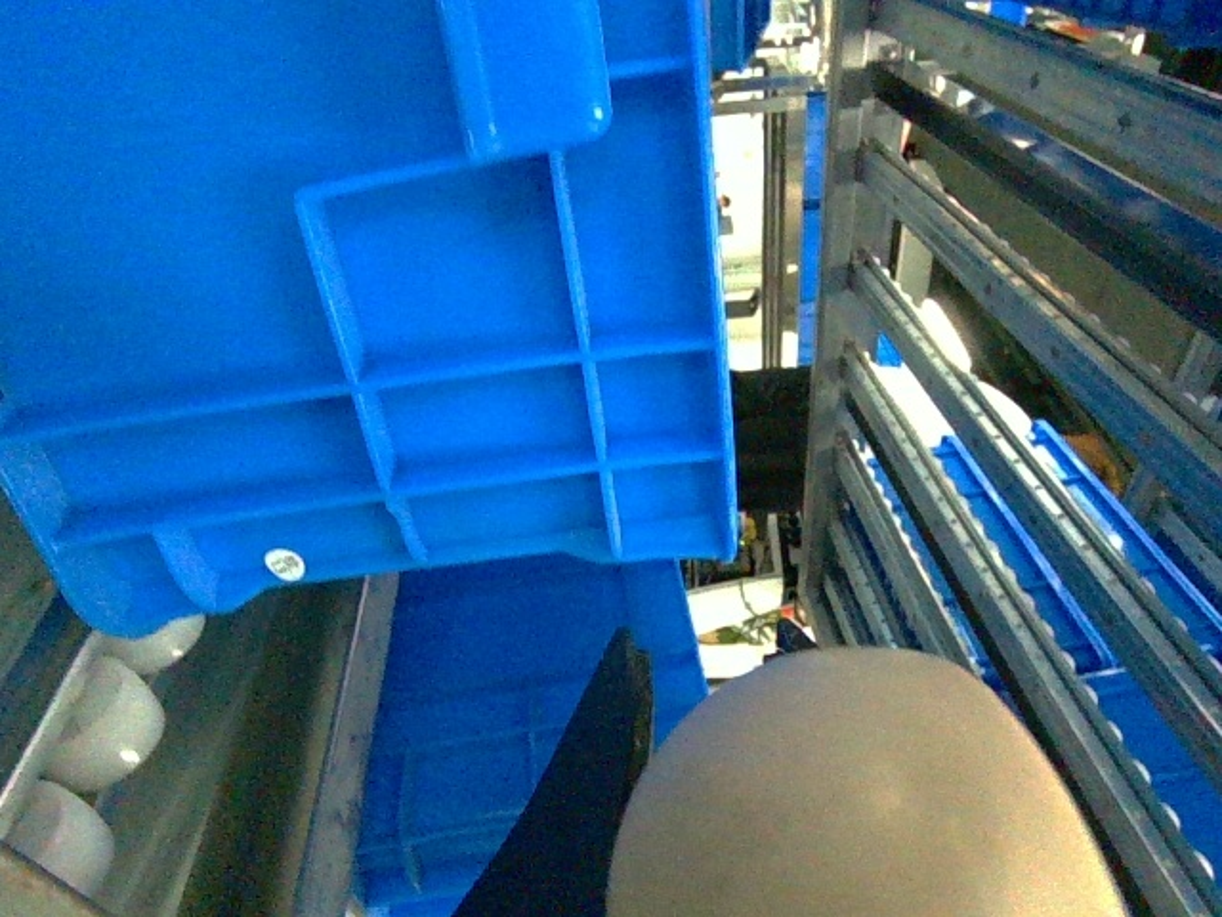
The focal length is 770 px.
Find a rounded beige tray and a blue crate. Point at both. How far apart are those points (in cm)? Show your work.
Rounded beige tray: pixel (860, 791), depth ~ 7.0 cm
Blue crate: pixel (384, 287), depth ~ 16.2 cm
Difference across the image ~ 10.0 cm
Depth difference = 16.2 - 7.0 = 9.2 cm
Total distance = sqrt(difference across the image**2 + depth difference**2) = sqrt(10.0**2 + 9.2**2) = 13.6 cm
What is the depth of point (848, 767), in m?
0.072
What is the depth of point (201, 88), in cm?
13.9
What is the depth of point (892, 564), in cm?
108.2
